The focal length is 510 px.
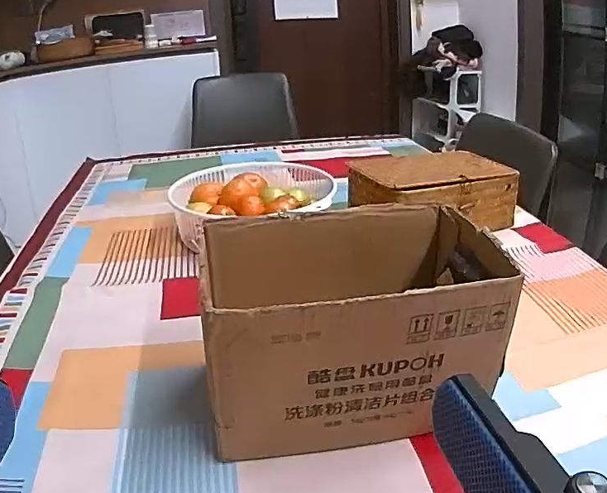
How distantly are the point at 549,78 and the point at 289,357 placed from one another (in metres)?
2.016

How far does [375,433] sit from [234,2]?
7.874 ft

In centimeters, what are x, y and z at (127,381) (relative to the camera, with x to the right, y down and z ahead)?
(-17.0, 13.5, 46.8)

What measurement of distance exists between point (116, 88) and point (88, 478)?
189.8 centimetres

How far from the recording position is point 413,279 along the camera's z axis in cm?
50.0

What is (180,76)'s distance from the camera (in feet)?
6.502

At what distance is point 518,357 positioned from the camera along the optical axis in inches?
19.52

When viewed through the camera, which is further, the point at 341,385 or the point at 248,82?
the point at 248,82

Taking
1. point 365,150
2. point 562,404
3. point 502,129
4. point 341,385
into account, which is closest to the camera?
point 341,385

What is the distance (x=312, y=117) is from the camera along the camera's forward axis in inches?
104.65

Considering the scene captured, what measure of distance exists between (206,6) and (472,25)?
129.6 cm

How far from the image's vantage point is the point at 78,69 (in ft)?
6.139

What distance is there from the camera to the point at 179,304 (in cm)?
60.1

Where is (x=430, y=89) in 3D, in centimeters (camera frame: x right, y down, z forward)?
(64.9, -76.7, 240.2)

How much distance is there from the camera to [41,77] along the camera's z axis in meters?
1.846

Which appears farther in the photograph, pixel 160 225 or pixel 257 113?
pixel 257 113

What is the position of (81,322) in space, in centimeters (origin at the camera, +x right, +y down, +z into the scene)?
(-26.1, 9.2, 55.8)

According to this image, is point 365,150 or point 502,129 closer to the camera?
point 502,129

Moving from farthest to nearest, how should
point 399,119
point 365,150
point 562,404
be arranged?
1. point 399,119
2. point 365,150
3. point 562,404

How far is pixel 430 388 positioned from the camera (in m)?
0.376

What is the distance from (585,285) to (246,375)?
515mm

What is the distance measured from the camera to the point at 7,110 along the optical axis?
1.739 metres

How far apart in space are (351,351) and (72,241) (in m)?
0.589
